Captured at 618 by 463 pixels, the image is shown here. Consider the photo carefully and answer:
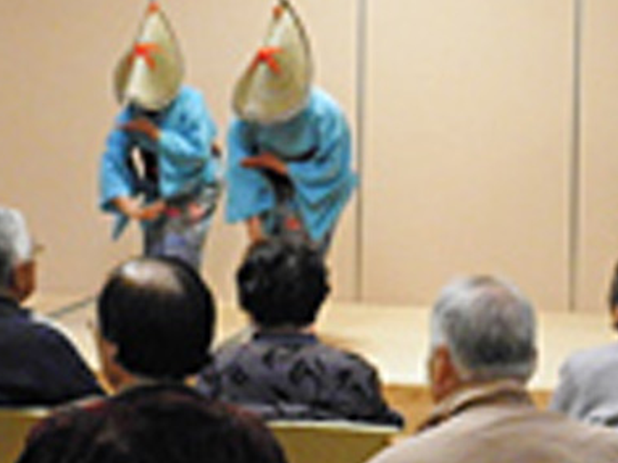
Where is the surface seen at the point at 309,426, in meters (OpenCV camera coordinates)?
(0.00, 0.35, 2.89)

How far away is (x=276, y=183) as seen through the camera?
19.2 feet

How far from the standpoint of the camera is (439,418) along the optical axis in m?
2.36

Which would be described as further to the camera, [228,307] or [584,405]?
[228,307]

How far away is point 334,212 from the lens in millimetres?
5835

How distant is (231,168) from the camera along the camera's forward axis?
5.87 metres

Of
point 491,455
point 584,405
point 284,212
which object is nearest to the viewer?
point 491,455

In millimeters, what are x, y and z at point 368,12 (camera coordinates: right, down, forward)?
(255, -942, 6869)

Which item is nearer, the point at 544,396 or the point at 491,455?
the point at 491,455

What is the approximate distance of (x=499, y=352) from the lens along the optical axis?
2351 mm

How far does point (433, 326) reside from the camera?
8.06 feet

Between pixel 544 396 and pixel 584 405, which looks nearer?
pixel 584 405

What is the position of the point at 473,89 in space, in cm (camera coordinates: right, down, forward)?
(70, -60, 681)

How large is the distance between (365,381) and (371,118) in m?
3.89

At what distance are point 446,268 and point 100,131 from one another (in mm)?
1664

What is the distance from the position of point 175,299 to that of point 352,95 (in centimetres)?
459

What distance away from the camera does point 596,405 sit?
3000 mm

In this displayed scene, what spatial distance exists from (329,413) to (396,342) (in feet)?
9.45

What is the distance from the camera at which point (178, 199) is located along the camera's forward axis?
603 cm

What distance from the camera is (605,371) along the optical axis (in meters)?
2.99

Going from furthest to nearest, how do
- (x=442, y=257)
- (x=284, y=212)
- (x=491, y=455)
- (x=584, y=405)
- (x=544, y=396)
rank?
(x=442, y=257) > (x=284, y=212) > (x=544, y=396) > (x=584, y=405) > (x=491, y=455)

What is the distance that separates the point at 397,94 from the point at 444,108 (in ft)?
0.69

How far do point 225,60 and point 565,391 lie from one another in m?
4.26
